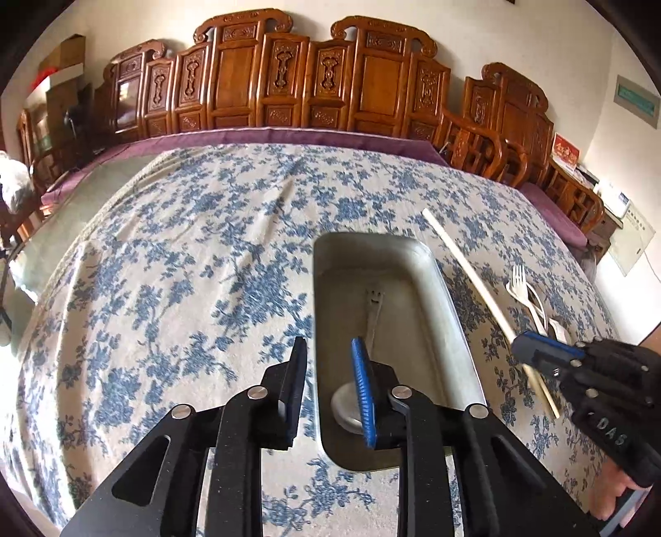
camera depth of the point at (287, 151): 20.4 in
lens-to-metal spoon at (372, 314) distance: 9.8 in
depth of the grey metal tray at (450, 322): 7.9 in
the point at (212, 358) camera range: 8.0 in
